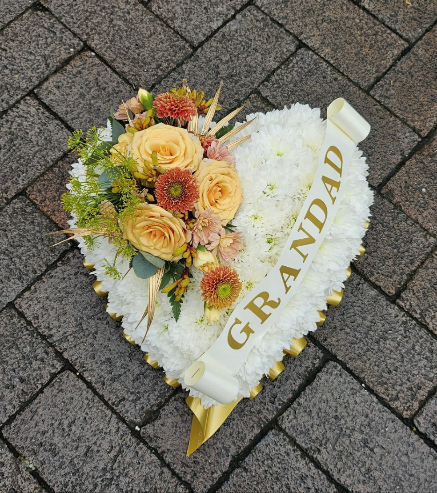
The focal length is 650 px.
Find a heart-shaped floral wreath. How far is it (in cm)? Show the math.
Position in the image: (206, 224)
Endpoints: (70, 140), (327, 298)
Span in pixels = sqrt((327 - 70)^2 + (298 - 140)^2) = 302 px
True span ≈ 30.9 cm
Distance = focal length * true span / span in pixels = 650 * 30.9 / 302 = 66.5 cm
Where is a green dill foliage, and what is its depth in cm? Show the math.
Position in the image: (103, 192)
Endpoints: (93, 127), (117, 278)
Span in pixels = sqrt((117 - 93)^2 + (278 - 127)^2) = 153 px
True span ≈ 14.9 cm
Distance = focal length * true span / span in pixels = 650 * 14.9 / 153 = 63.3 cm
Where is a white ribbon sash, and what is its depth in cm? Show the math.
Position in the image: (287, 265)
Endpoints: (210, 396), (361, 117)
Span in pixels = sqrt((361 - 210)^2 + (396 - 117)^2) = 317 px
True span ≈ 32.3 cm
Distance = focal length * true span / span in pixels = 650 * 32.3 / 317 = 66.2 cm
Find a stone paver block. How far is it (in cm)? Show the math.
Position in the image: (93, 340)
Endpoints: (43, 278), (151, 410)
Span in pixels = sqrt((151 - 43)^2 + (410 - 278)^2) = 171 px
True span ≈ 21.4 cm
Distance = focal length * true span / span in pixels = 650 * 21.4 / 171 = 81.3 cm
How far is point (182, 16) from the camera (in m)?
0.94
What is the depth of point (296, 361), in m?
0.83
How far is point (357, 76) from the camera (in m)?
0.94
